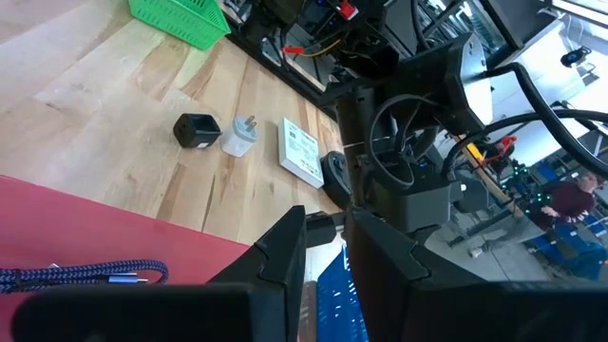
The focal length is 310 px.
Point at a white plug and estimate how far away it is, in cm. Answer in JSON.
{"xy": [237, 139], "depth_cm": 39.1}
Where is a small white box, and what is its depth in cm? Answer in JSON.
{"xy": [298, 146], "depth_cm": 51.3}
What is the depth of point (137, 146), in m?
0.309
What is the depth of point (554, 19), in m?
3.846
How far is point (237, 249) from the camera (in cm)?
23.6
